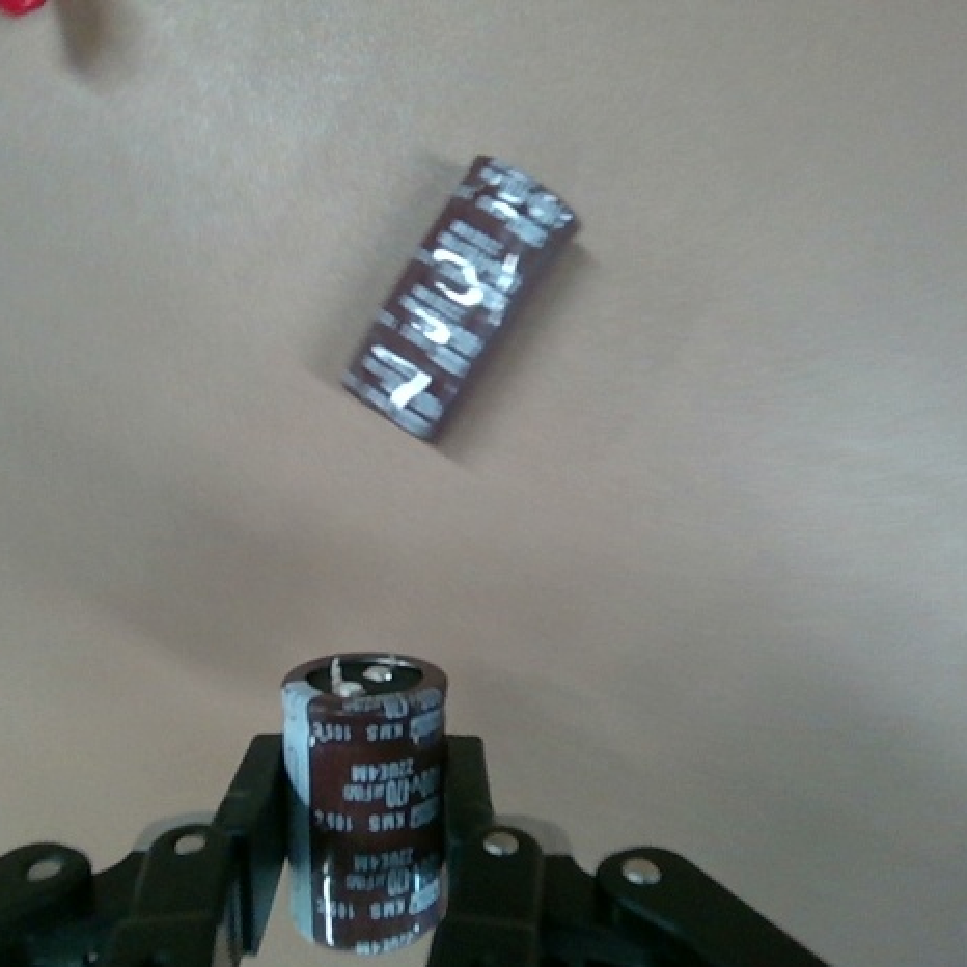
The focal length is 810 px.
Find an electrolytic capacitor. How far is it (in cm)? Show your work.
Position in the image: (364, 799)
Opposite edges: (365, 654), (365, 953)
Span in the image = 953 - 654 = 299 px
Real span ≈ 5.1 cm
Depth = focal length × real span / span in the image = 810 × 5.1 / 299 = 13.8 cm
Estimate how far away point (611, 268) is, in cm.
20.1
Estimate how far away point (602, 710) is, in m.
0.22
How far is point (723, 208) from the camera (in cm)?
19.6
